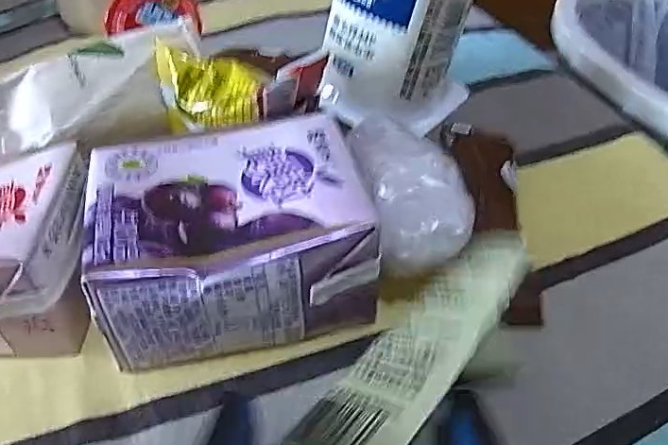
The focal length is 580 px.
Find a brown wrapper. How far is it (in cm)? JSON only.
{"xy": [483, 154], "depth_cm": 19.1}
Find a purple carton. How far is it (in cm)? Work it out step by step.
Pixel: (242, 239)
Edge pixels: (83, 265), (376, 217)
Size in pixels = sqrt((376 - 83)^2 + (265 - 217)^2) = 297 px
Real size ≈ 6.8 cm
Distance = focal length * real size / size in pixels = 580 * 6.8 / 297 = 13.3 cm
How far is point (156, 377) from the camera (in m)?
0.143
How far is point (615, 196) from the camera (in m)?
0.193
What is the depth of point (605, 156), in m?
0.209
